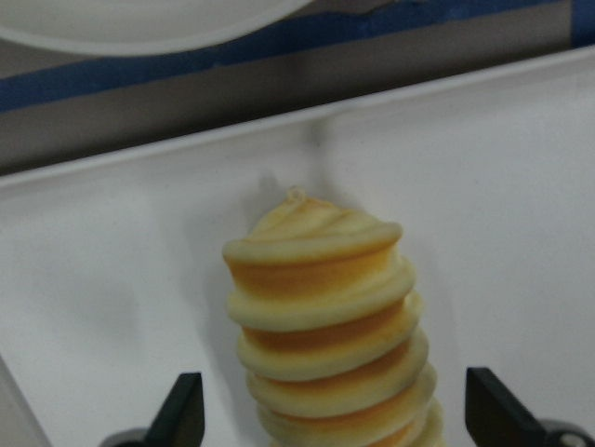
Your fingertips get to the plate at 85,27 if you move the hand 0.069 m to the left, 0.114 m up and 0.033 m back.
